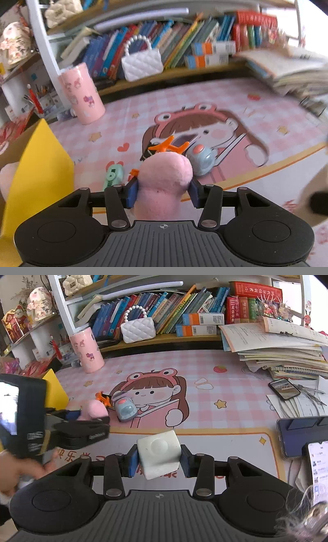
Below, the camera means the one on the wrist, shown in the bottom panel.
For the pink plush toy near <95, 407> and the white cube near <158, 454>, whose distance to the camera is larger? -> pink plush toy
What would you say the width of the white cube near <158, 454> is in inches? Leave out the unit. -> 1.4
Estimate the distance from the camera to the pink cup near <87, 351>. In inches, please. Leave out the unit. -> 18.4
